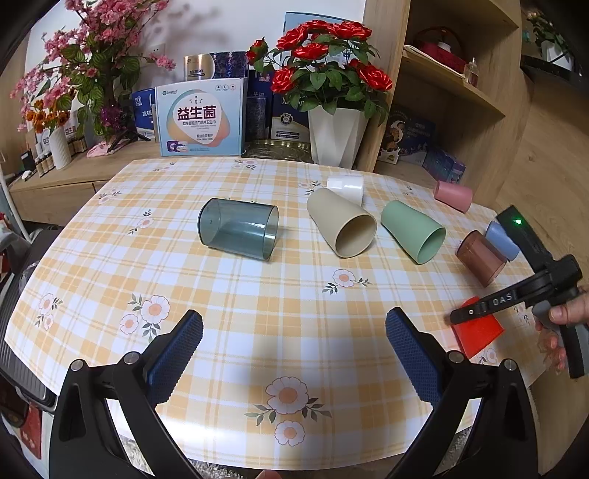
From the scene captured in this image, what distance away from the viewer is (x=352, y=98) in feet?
1.302

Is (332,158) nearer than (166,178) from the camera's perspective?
No

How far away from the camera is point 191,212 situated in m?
0.359

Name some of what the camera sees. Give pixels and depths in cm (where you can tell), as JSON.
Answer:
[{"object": "grey clear cup", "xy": [237, 234]}, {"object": "red cup", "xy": [477, 330], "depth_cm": 19.4}, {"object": "beige cup", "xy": [341, 227], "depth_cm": 27.8}, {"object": "checked tablecloth", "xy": [258, 295], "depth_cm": 25.8}, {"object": "green cup", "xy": [412, 230], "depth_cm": 31.0}, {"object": "brown cup", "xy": [480, 258], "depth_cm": 29.6}]

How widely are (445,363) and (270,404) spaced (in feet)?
0.546

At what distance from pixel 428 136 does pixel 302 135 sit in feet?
1.691

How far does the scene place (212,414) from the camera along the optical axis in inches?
5.98

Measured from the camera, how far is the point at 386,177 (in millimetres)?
555

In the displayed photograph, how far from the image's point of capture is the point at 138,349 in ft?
0.593

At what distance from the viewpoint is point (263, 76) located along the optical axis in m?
0.600

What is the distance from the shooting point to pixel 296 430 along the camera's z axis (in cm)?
15.2

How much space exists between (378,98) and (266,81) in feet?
1.336

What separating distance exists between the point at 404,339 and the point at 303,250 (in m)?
0.240

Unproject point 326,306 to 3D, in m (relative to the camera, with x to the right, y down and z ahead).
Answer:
(0.039, 0.071, 0.258)

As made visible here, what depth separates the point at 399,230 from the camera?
0.336 metres

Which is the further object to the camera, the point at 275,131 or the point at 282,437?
the point at 275,131

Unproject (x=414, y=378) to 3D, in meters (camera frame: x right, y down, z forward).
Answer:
(0.051, 0.055, 0.073)

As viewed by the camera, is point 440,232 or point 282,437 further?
point 440,232
